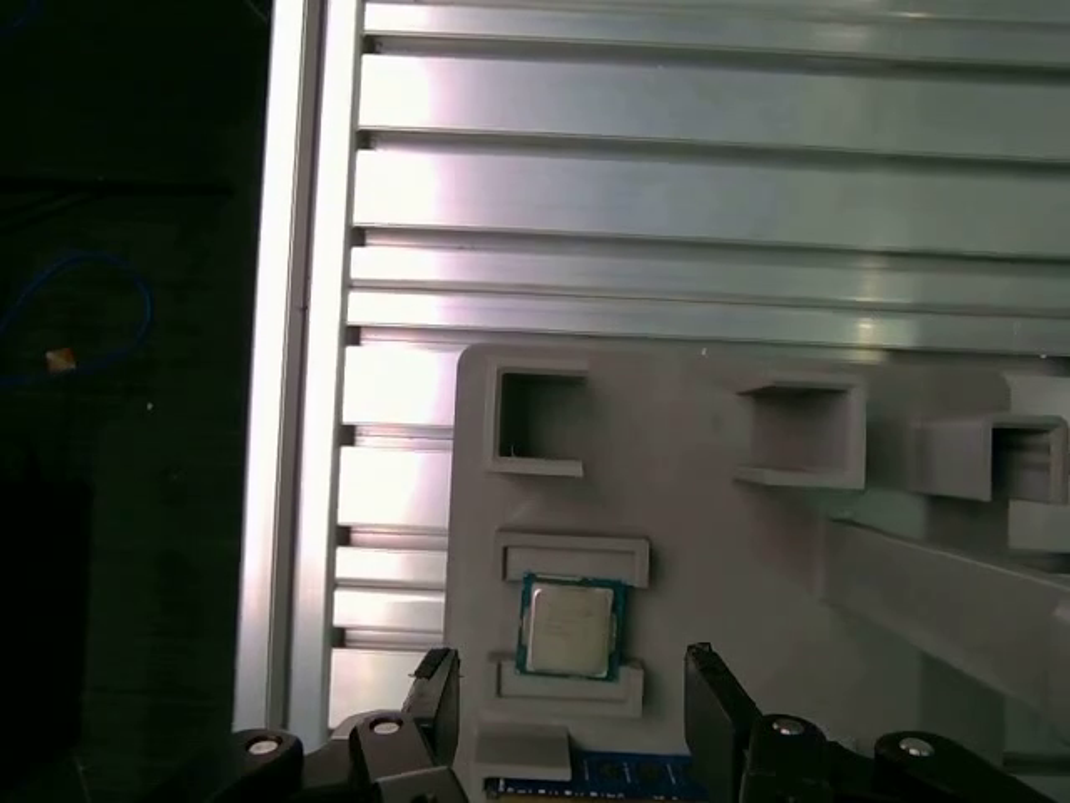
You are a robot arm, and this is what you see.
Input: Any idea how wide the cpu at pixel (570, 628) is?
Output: 3.9 cm, roughly.
